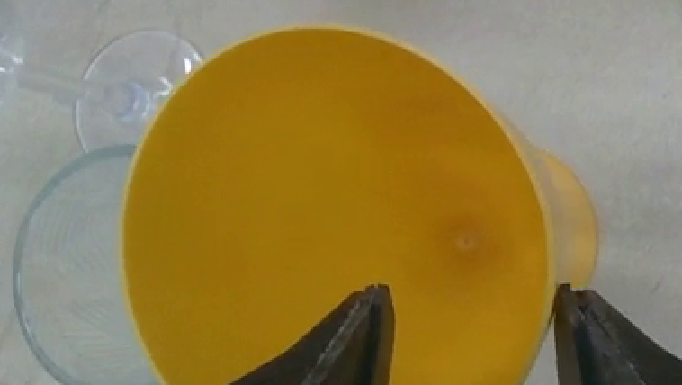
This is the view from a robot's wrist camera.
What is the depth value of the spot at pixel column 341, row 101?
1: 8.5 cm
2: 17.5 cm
2
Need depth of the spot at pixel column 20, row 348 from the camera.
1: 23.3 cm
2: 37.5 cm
2
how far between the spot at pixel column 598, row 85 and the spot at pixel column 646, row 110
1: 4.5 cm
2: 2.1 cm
2
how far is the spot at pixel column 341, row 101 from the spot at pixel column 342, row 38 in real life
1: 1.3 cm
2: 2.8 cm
2
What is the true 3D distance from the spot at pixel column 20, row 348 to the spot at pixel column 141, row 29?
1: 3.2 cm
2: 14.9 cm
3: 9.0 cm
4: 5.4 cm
2
